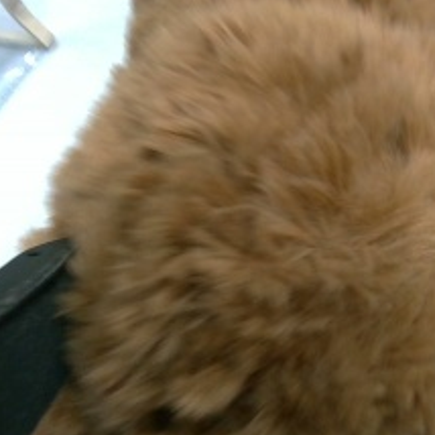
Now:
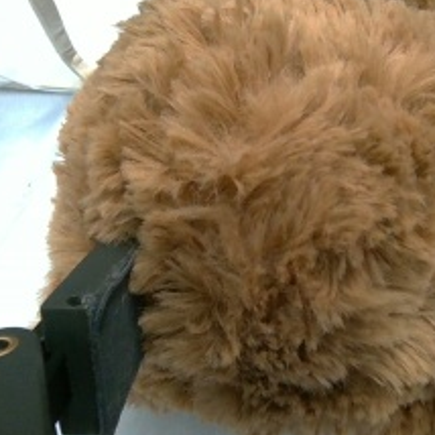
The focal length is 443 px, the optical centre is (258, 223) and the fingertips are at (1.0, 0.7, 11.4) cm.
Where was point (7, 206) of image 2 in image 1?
out of view
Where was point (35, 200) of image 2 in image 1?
out of view
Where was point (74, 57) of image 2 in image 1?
[17, 6]
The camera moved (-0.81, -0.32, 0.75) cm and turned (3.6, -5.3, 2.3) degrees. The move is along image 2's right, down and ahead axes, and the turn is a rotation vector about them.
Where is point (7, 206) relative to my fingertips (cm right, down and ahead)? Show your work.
Match in image 1: out of view, so can't triangulate
Depth by eye ~ 24.2 cm
Right of the camera ~ -13.9 cm
Down from the camera ~ -1.0 cm
From the fingertips = (right, down, depth) - fingertips = (-13.9, -1.0, 24.2) - (1.0, 0.7, 11.4) = (-14.9, -1.7, 12.8) cm
Would the fingertips close on that exact spot? no
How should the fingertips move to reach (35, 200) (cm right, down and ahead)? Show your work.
Match in image 1: out of view, so can't triangulate
Depth by eye ~ 24.3 cm
Right of the camera = (x - centre x) * depth / focal length = (35 - 258) * 24.3 / 443 = -12.2 cm
Down from the camera = (y - centre y) * depth / focal length = (200 - 223) * 24.3 / 443 = -1.3 cm
From the fingertips = (right, down, depth) - fingertips = (-12.2, -1.3, 24.3) - (1.0, 0.7, 11.4) = (-13.2, -2.0, 12.9) cm
Would the fingertips close on that exact spot? no
